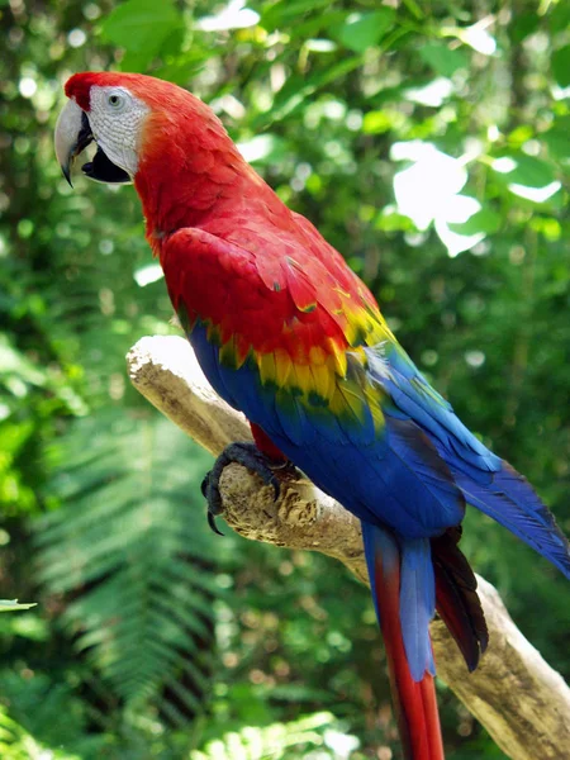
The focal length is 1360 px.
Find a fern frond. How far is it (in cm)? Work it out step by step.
Location: (132, 555)
Edges: (109, 413), (177, 720)
Apparent size = √((177 − 109)² + (720 − 413)²) = 314 px
Actual size ≈ 45.0 cm
Distance from the camera = focal length × actual size / apparent size = 1360 × 45.0 / 314 = 194.9 cm
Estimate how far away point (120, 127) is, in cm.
134.2
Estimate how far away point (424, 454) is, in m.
1.217
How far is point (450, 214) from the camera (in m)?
1.210
